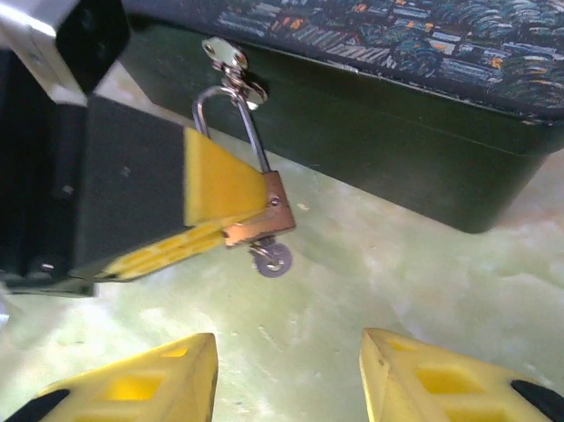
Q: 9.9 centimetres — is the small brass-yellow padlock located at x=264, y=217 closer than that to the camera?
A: no
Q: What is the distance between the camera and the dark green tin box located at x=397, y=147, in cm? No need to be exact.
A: Close to 14 centimetres.
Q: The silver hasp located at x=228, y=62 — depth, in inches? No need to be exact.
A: Approximately 6 inches.
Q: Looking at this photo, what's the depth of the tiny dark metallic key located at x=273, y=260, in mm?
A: It's 147 millimetres away.
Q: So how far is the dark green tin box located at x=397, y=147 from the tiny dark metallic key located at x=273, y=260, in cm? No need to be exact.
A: Looks like 7 centimetres.
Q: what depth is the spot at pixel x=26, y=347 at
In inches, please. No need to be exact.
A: Close to 8 inches.
